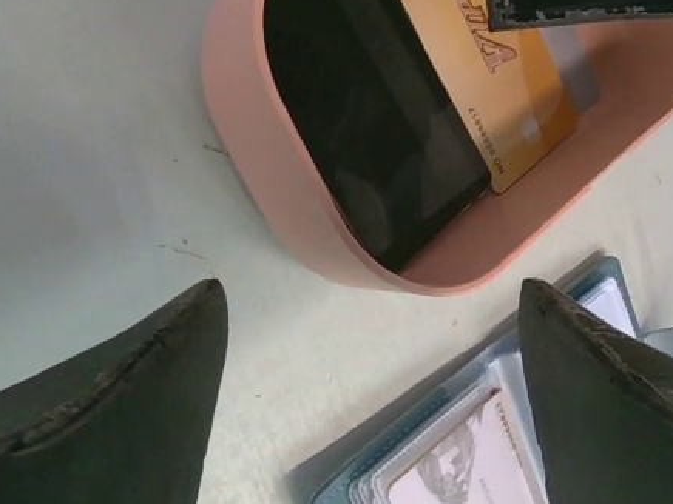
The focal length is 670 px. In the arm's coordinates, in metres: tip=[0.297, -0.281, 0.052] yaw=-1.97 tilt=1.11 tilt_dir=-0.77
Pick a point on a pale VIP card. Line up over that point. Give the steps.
Pale VIP card: pixel (463, 498)
Going straight down, the gripper lands at: (282, 293)
Error right in the image ≈ 0.057 m
Error up in the image ≈ -0.063 m
Image right, in the arm's axes = (cos(yaw), sin(yaw)) = (cos(-1.97), sin(-1.97)) = (-0.389, -0.921)
Image up, in the arm's axes = (-sin(yaw), cos(yaw)) = (0.921, -0.389)
Move = error right × image right + error up × image up = 0.057 × (-0.389, -0.921) + (-0.063) × (0.921, -0.389) = (-0.080, -0.028) m
Goal = tip + move = (0.297, -0.281) + (-0.080, -0.028) = (0.217, -0.309) m
Length of the move = √((-0.080)² + (-0.028)²) = 0.085 m
Lined up before the move (within 0.02 m)? 0.085 ≥ 0.02, so no
